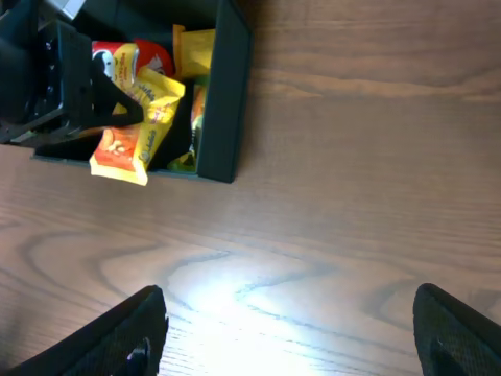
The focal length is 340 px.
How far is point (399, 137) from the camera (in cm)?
34.6
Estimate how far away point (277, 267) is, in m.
0.362
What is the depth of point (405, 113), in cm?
34.7
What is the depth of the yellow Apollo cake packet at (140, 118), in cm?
33.1
